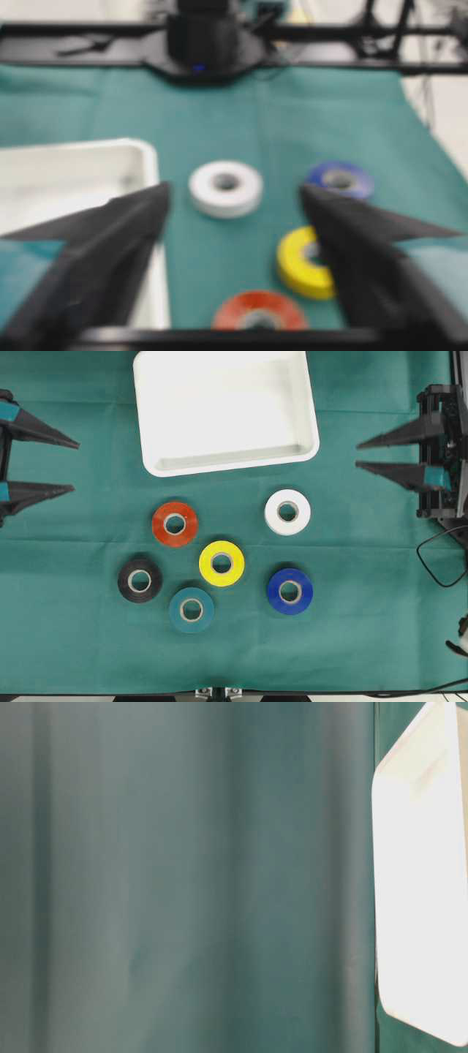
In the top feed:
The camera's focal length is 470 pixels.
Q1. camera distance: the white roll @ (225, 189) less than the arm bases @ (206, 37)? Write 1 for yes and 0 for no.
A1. 1

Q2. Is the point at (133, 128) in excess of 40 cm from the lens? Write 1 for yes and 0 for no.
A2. 1

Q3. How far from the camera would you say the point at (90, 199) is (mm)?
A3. 512

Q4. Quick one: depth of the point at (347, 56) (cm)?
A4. 85.8

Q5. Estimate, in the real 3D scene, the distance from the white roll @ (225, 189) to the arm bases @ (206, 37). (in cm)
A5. 30.9

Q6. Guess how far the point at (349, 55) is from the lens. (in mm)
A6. 862

